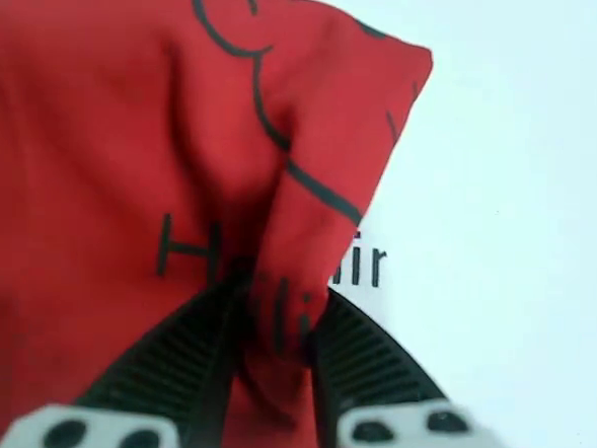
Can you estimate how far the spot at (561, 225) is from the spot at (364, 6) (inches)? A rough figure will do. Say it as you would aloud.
Six inches.
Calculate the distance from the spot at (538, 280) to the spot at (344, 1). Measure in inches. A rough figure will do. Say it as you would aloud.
Seven inches.
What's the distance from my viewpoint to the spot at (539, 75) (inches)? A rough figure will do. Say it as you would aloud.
Ten inches.
